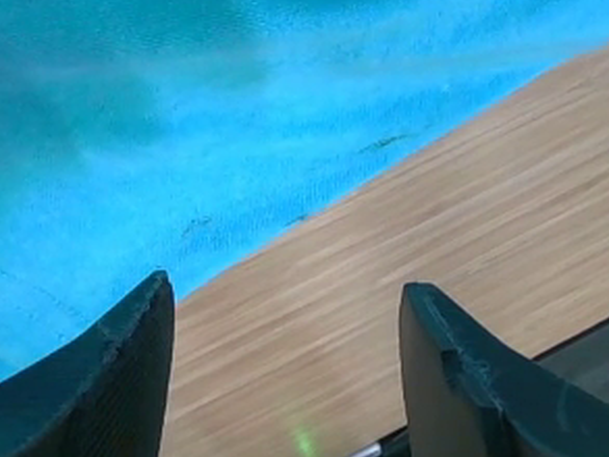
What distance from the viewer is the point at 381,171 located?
21.2 centimetres

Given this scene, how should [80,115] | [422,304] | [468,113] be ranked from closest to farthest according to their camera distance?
[422,304] → [80,115] → [468,113]

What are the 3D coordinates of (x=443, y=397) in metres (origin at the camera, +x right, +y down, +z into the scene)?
(0.018, 0.021, 0.105)

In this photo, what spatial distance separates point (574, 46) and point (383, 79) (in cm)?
5.4

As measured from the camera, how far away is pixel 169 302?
0.468 feet

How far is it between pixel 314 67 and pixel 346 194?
0.192 ft

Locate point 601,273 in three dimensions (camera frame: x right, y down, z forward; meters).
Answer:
(0.121, 0.018, 0.331)

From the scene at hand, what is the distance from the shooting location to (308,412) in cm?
31.1

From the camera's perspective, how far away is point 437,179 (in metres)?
0.238

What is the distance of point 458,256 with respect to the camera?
27.3 centimetres

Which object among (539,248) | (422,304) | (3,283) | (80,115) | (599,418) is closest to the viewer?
(599,418)

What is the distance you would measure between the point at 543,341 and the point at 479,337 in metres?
0.259

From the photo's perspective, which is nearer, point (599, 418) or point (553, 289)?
point (599, 418)

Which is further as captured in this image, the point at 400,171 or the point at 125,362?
the point at 400,171

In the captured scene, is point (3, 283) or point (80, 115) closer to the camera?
point (80, 115)

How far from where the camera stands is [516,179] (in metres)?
0.254

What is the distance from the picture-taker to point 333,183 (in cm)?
20.8

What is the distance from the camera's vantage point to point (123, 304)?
0.434ft

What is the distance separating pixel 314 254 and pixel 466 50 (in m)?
0.079

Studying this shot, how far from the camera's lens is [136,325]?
118 mm

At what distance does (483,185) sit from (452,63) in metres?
0.068

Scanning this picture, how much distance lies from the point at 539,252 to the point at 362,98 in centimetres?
13.3

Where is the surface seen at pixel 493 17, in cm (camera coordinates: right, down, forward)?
(4.3, -4.8, 18.2)
